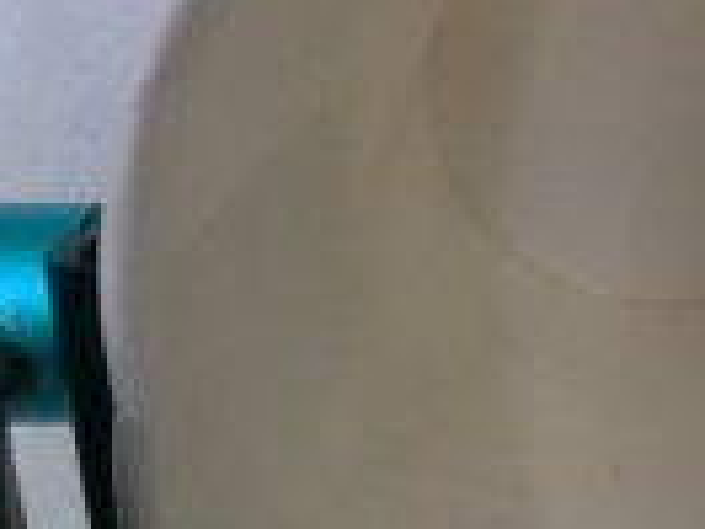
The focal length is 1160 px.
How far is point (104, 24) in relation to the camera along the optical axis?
15.5cm

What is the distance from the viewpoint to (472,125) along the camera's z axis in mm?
132

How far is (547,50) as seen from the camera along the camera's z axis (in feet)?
0.425

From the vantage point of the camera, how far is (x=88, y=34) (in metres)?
0.155

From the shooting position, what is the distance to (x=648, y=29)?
12.5 centimetres

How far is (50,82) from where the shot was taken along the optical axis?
157 mm

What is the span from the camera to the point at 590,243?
0.129 metres
